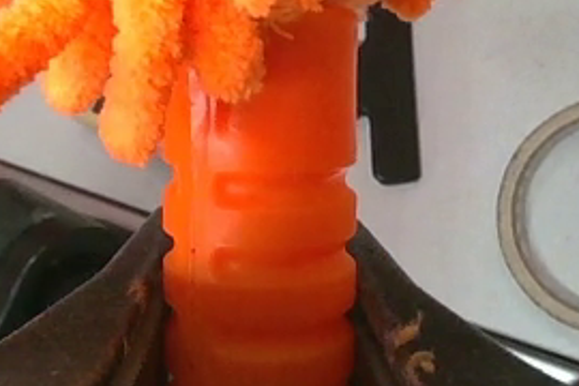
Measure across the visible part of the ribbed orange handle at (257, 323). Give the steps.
Physical size ≈ 2.2 cm
Edge pixels: (171, 323), (351, 324)
Size in pixels = √((351 − 171)² + (324 − 323)²) = 180 px
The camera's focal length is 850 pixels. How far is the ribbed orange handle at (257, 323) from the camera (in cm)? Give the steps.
Distance = focal length × physical size / size in pixels = 850 × 2.2 / 180 = 10.4 cm
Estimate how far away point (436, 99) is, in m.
0.39
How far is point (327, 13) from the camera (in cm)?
10.1
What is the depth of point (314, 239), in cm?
10.2
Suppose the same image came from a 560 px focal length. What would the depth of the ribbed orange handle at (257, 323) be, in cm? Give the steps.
Distance = focal length × physical size / size in pixels = 560 × 2.2 / 180 = 6.8 cm
